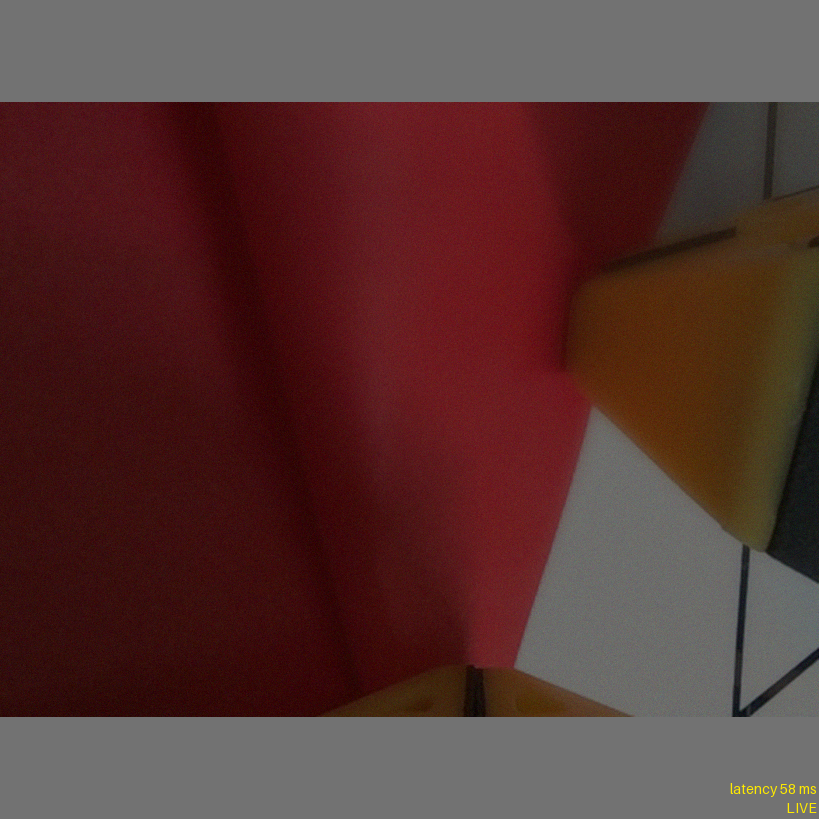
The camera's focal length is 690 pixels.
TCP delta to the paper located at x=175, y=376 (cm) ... left: 3; up: 5; back: 1
